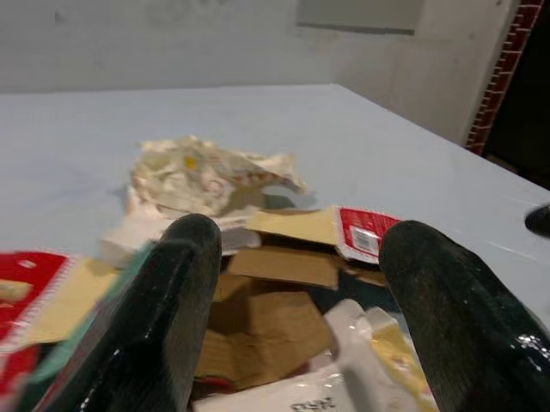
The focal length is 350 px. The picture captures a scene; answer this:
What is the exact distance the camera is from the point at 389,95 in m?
0.870

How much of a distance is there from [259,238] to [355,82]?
0.732 metres

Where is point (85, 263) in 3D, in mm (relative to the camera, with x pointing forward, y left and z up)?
(209, 118, -35)

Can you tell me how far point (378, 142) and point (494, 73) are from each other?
0.643 meters

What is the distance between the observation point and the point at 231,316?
195 millimetres

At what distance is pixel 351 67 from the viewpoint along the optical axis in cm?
83.2

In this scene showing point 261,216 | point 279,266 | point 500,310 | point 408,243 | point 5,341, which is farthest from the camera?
point 261,216

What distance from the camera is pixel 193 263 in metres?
0.074

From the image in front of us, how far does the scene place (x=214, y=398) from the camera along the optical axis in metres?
0.155

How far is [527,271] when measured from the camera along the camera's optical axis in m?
0.258

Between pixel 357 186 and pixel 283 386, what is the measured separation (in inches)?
9.52

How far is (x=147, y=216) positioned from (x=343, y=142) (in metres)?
0.293

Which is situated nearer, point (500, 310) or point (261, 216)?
point (500, 310)

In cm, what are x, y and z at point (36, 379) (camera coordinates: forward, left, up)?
(12.2, 8.6, -6.2)

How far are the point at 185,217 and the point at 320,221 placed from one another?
145 millimetres

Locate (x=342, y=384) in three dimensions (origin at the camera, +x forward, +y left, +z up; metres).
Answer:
(0.157, -0.029, -0.082)

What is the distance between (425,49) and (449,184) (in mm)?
608

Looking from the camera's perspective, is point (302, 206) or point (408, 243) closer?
point (408, 243)

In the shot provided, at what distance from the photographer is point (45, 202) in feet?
0.980

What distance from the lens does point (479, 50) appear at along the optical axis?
881 mm

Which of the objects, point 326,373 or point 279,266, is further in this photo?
point 279,266

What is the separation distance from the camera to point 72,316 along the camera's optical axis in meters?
0.156

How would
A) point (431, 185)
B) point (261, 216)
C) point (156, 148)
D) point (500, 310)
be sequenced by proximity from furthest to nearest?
1. point (431, 185)
2. point (156, 148)
3. point (261, 216)
4. point (500, 310)
